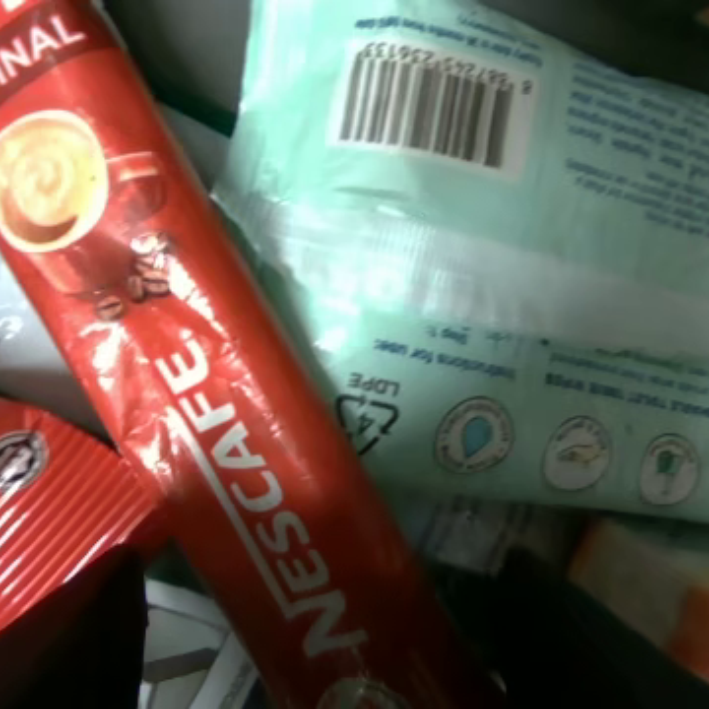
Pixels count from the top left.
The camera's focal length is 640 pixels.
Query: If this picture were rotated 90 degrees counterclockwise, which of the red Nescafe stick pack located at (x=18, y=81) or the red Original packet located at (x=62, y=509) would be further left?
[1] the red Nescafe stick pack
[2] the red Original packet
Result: 1
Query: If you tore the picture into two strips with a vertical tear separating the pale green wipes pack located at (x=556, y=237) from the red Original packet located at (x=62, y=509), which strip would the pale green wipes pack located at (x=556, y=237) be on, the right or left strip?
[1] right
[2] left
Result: 1
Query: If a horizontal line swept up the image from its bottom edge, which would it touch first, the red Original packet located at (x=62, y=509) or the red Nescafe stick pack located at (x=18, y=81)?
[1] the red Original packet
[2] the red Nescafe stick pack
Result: 1
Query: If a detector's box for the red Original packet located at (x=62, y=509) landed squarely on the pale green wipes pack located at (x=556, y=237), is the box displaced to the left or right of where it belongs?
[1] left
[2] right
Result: 2
